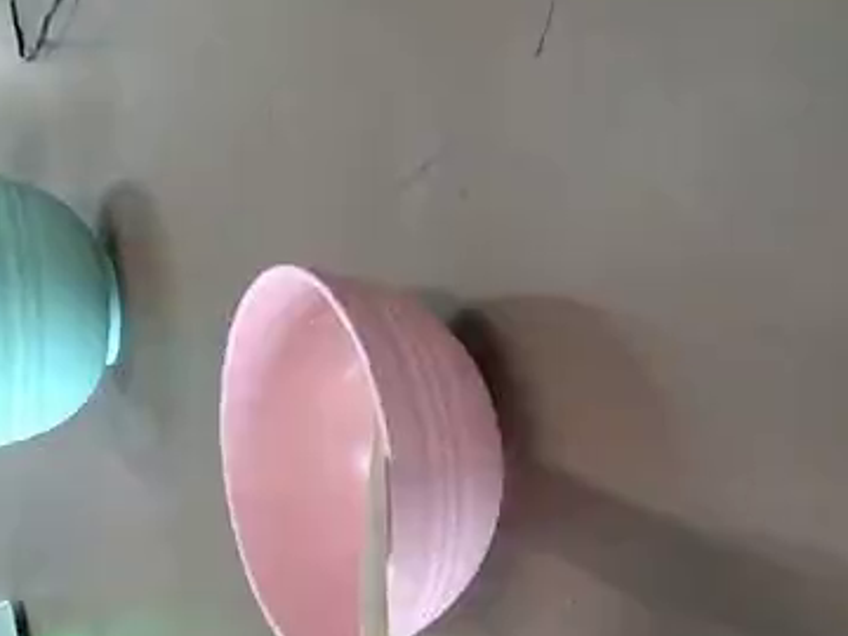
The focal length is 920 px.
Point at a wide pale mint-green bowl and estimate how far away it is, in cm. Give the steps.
Location: (34, 295)
Endpoints: (25, 185), (40, 432)
Size in the image = √((40 - 25)² + (432 - 185)²) = 247 px
Real size ≈ 16.4 cm
Depth = focal length · real size / size in the image = 920 · 16.4 / 247 = 61.1 cm
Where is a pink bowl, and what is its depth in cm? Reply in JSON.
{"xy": [328, 352], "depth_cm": 30.7}
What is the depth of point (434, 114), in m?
0.30
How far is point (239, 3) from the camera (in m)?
0.43
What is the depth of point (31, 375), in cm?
57.9
